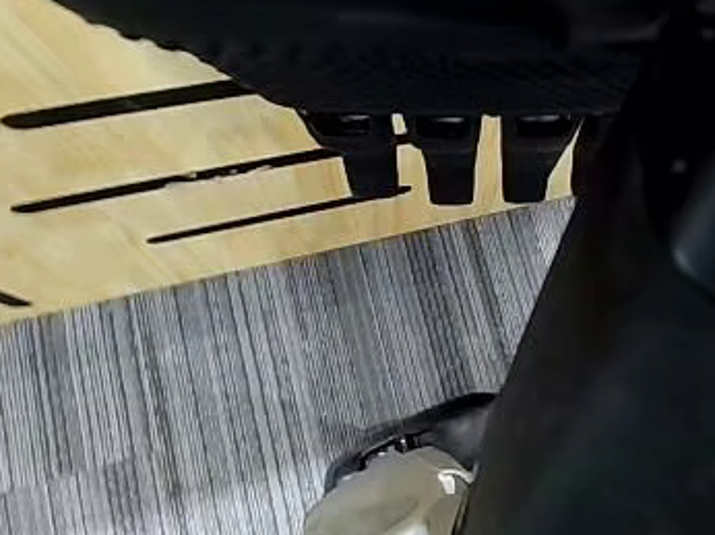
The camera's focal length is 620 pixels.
Compare the depth of the surface at x=184, y=104 and the surface at x=525, y=531. Which is farther? Tell me briefly.
Farther: the surface at x=184, y=104
which is deeper the surface at x=251, y=67 or the surface at x=670, y=358
Tell me briefly.
Farther: the surface at x=251, y=67
What's the camera's distance to the surface at x=484, y=267? Tell me briefly.
Approximately 27.6 inches.
If you measured from the camera, would the surface at x=486, y=441 or the surface at x=658, y=490 be closer? Tell me briefly.
The nearer one is the surface at x=658, y=490.
Judging from the image, how far is the surface at x=184, y=104 from the surface at x=670, y=358? Tell me briefly.
Around 12.4 inches, point to point.
